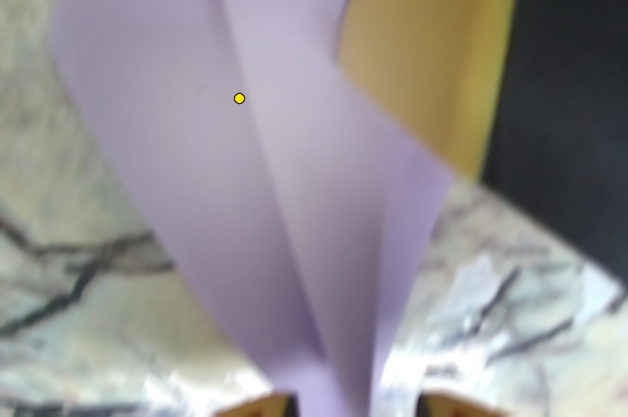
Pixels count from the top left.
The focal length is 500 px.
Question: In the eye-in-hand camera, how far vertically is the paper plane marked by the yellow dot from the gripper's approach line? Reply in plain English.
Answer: 4.8 cm up.

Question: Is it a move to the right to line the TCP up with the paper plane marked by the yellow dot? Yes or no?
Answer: No

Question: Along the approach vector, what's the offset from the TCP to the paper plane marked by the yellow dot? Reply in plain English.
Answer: 4.0 cm in the pointing direction.

